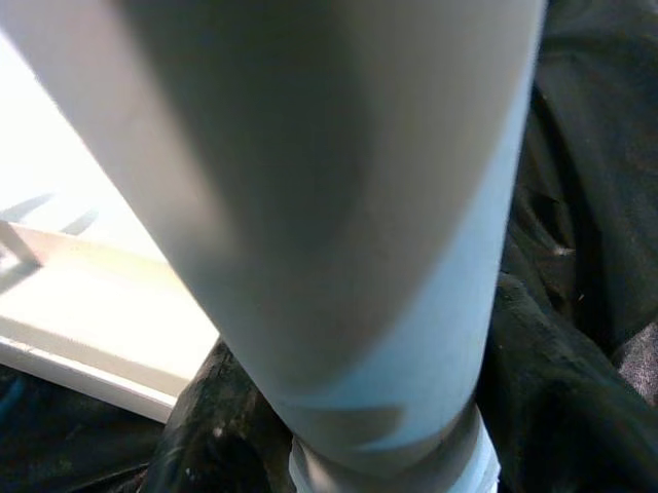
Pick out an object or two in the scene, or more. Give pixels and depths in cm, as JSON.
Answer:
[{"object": "leg", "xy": [339, 205], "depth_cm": 4.7}]

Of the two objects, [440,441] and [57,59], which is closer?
[57,59]

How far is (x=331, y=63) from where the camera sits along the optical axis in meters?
0.039

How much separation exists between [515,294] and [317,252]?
0.038 metres

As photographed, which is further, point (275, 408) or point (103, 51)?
point (275, 408)

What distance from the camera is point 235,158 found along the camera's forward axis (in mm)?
45

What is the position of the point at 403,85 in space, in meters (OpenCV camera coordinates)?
(0.007, -0.015, 0.041)

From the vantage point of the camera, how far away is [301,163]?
44mm

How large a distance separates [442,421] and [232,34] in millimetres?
58

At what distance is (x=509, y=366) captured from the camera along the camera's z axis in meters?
0.060

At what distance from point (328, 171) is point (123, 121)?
2.3 cm

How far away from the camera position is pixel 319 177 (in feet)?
0.149

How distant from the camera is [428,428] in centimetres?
6.1

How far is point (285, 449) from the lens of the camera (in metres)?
0.066

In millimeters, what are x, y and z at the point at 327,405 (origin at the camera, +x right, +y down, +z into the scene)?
(0, 22, 56)

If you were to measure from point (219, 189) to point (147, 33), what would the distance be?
1.7 cm

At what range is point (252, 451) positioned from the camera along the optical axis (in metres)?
0.058
